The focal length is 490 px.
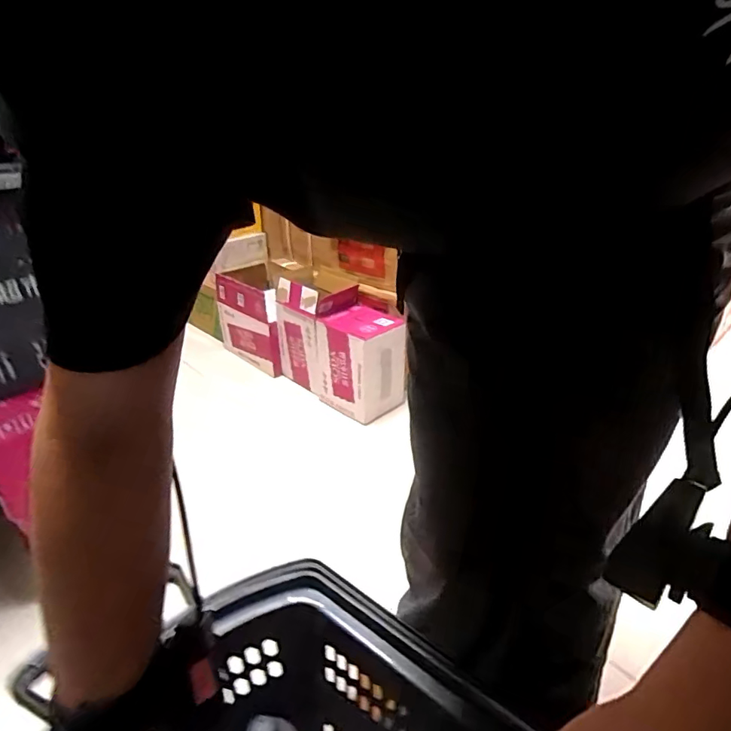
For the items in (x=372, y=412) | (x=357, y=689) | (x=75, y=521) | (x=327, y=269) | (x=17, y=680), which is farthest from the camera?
(x=327, y=269)

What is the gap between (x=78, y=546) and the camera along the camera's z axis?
261 mm

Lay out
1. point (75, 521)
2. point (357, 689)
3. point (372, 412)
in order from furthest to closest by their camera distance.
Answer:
point (372, 412) → point (357, 689) → point (75, 521)

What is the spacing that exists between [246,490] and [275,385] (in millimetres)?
366

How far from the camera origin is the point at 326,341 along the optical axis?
1.477 m

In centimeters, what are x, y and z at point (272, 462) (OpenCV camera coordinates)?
(-32.2, 33.5, 168.3)

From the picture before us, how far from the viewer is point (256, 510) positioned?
1.621m

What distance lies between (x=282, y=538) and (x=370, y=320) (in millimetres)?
780

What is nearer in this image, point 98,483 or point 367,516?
point 98,483

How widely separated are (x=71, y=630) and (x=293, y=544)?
1.409 metres

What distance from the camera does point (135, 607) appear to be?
11.63 inches

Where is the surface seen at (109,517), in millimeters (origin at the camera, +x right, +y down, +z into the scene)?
(-144, 85, 273)

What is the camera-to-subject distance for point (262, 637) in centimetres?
53.5

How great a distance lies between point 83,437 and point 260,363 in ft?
4.784

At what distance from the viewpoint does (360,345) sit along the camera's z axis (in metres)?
1.355

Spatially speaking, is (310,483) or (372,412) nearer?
(372,412)

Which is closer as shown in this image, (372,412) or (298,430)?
(372,412)

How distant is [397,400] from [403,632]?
41.06 inches

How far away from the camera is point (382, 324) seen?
4.775ft

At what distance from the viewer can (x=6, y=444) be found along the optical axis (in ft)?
2.699

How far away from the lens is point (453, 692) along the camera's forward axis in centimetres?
47.2

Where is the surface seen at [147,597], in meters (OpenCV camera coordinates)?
(-0.136, 0.143, 0.303)

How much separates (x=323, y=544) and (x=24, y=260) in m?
1.182
